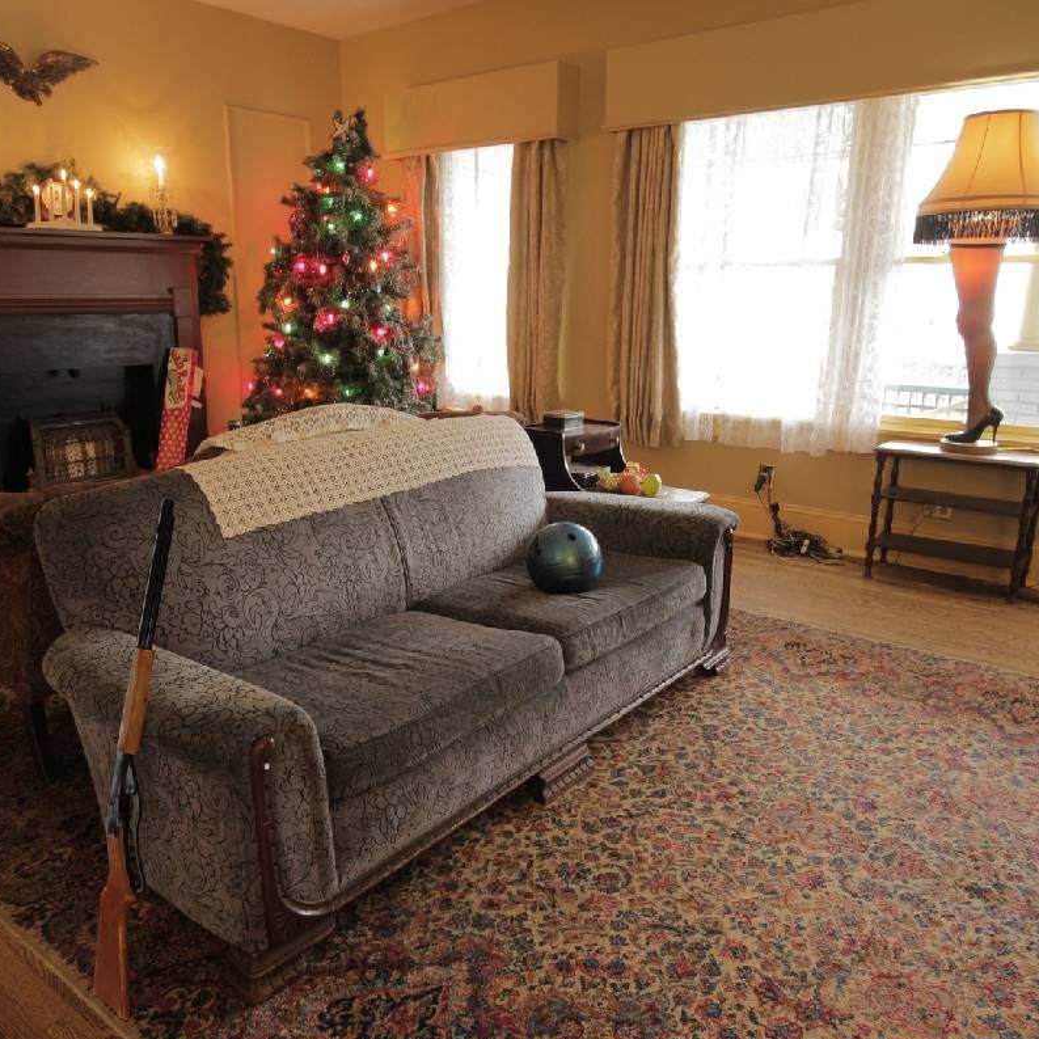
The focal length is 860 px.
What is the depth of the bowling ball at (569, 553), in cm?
260.9
